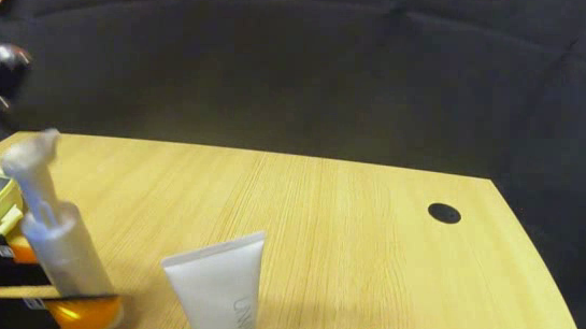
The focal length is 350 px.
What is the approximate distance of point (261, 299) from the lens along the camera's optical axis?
0.354 metres

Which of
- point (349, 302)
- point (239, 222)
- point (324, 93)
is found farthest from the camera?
point (324, 93)

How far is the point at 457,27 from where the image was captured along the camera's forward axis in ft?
1.613

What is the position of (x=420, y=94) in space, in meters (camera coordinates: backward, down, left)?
(-0.576, -0.144, -0.221)

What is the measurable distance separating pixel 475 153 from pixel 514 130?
9.7cm

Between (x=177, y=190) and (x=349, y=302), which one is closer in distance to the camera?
(x=349, y=302)

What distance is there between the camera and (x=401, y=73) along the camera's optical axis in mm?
559

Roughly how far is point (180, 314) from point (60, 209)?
198 millimetres

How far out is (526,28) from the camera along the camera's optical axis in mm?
463

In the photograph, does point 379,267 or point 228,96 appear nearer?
point 379,267

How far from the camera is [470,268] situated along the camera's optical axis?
42.1cm

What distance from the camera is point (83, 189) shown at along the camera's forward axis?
51.7 cm

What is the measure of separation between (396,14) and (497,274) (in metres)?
0.457

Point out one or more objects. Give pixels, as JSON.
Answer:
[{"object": "tube", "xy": [223, 312]}]

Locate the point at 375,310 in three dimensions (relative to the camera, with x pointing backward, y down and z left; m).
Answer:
(-0.353, 0.178, -0.095)

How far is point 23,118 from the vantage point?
2.084ft

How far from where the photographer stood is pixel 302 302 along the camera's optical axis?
1.163 feet

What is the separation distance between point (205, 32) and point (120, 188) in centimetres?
32.5
